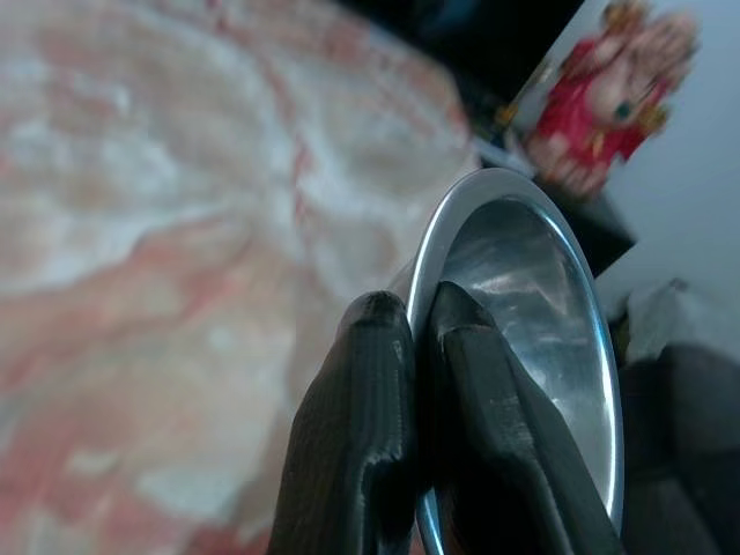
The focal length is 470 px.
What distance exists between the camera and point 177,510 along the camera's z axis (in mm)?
153

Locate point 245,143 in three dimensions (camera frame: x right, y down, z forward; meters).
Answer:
(-0.086, -0.093, 0.315)

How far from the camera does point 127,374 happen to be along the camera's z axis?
176mm

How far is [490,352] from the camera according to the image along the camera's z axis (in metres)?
0.070

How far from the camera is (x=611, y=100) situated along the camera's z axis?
1.159 m

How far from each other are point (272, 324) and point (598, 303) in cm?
14.4

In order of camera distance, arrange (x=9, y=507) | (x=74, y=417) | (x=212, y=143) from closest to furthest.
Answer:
(x=9, y=507) → (x=74, y=417) → (x=212, y=143)

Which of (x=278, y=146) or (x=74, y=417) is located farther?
(x=278, y=146)

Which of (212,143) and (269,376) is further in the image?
(212,143)

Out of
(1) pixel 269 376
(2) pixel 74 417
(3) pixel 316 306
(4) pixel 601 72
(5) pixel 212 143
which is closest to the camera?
(2) pixel 74 417

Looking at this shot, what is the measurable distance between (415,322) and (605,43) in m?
1.286

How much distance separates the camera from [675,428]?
0.849 m

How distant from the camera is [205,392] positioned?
0.186 meters

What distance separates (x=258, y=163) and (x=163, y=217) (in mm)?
89

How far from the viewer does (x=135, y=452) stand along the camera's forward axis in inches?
6.26

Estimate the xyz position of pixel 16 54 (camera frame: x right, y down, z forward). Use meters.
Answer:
(-0.204, -0.130, 0.266)

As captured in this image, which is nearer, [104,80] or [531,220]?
[531,220]

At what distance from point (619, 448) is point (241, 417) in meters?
0.143

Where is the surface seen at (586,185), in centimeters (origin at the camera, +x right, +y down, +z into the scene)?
(58.4, -26.0, 126.4)

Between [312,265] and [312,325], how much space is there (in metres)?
0.043

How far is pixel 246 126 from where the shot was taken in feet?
1.083

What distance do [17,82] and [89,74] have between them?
0.043m

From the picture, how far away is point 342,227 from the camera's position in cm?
30.4
